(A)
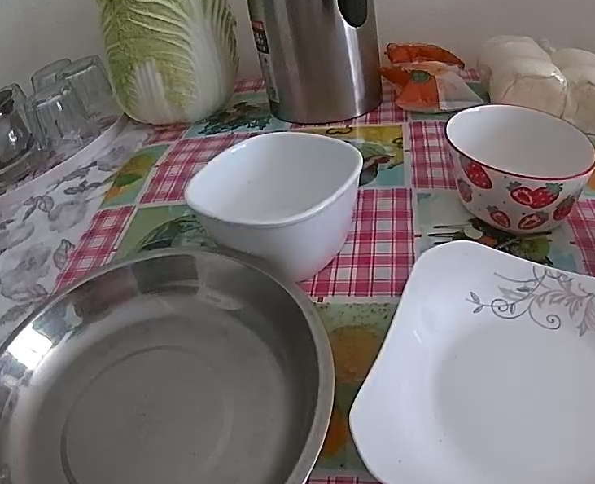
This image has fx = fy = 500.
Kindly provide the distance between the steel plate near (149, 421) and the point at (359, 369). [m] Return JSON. {"answer_m": 0.127}
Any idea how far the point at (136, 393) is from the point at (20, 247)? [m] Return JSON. {"answer_m": 0.262}
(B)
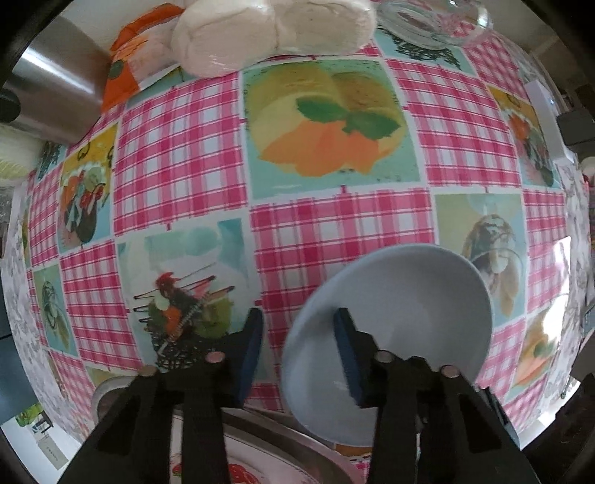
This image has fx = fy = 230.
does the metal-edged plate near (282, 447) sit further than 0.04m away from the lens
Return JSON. {"answer": true}
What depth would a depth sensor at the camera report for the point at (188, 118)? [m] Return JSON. {"answer_m": 0.137}
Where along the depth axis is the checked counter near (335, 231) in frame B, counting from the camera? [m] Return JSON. {"answer_m": 0.140}
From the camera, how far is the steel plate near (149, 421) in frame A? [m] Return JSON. {"answer_m": 0.270}
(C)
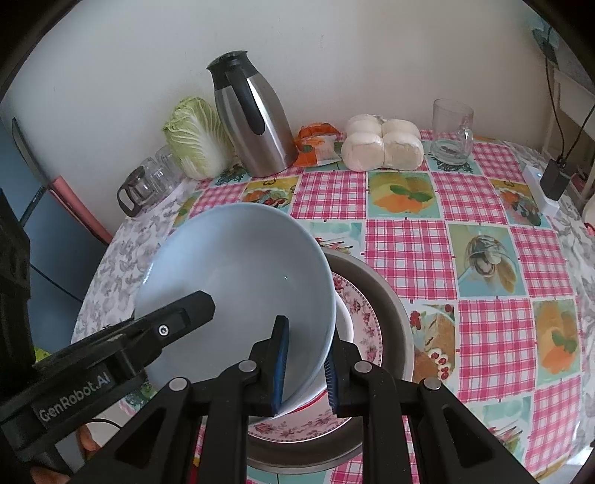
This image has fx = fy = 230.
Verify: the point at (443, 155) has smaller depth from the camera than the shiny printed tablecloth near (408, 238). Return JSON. {"answer": false}
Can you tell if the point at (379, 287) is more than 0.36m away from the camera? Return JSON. {"answer": false}
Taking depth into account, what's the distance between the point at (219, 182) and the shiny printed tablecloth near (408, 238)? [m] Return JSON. {"answer_m": 0.438}
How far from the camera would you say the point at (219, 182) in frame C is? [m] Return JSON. {"answer_m": 0.503}
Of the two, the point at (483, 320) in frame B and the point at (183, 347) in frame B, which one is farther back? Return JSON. {"answer": "point at (183, 347) in frame B"}
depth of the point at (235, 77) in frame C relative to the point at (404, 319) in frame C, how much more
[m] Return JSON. {"answer_m": 0.072}
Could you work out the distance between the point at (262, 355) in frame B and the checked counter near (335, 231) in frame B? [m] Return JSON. {"answer_m": 0.098}
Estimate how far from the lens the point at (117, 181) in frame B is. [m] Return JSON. {"answer_m": 0.144}
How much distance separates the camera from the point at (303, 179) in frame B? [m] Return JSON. {"answer_m": 0.138}
